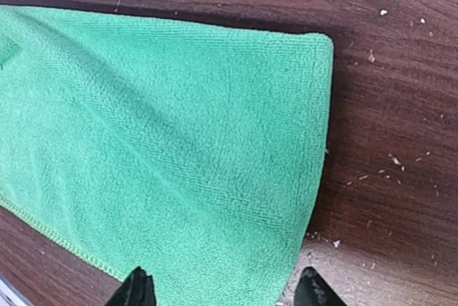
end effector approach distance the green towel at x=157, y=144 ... 9.3 cm.
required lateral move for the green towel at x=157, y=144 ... Left.
